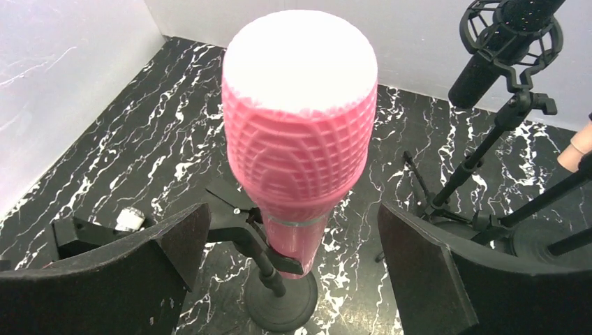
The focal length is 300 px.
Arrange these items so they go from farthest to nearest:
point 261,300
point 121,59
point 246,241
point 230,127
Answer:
1. point 121,59
2. point 261,300
3. point 246,241
4. point 230,127

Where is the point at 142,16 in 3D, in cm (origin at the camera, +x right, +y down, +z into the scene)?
(-38.8, -38.9, 75.5)

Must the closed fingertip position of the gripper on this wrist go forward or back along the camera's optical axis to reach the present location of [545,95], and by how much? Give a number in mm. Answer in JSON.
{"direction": "forward", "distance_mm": 131}

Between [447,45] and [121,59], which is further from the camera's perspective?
[121,59]

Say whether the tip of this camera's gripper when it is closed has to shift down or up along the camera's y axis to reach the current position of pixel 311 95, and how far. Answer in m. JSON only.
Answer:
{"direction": "up", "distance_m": 0.035}

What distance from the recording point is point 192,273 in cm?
12.8

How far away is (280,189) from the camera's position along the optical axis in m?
0.085

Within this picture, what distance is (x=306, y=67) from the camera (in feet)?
0.220

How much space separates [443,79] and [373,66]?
2.047ft

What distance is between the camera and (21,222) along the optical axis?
0.544 meters

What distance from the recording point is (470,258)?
0.077m

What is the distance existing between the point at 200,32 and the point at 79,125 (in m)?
0.356

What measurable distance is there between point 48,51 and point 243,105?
0.734 m

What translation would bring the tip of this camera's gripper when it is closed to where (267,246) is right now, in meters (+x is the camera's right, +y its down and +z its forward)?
(-0.016, 0.027, 0.035)

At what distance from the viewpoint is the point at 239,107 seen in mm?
69

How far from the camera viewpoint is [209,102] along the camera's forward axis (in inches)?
26.39

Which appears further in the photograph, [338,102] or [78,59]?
[78,59]

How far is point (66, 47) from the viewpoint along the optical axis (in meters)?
0.612

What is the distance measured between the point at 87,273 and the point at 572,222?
0.658 meters

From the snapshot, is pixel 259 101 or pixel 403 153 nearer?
pixel 259 101

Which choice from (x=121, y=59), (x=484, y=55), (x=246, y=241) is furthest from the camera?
(x=121, y=59)

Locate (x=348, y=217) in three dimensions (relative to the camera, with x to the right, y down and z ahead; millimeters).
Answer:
(88, 80, 517)

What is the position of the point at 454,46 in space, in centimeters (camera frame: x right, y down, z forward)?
(28.8, -22.7, 54.8)

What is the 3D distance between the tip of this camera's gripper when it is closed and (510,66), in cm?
28.0

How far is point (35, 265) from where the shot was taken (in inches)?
19.77

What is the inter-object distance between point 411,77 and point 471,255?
0.625 meters

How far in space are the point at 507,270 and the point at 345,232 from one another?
1.473 feet
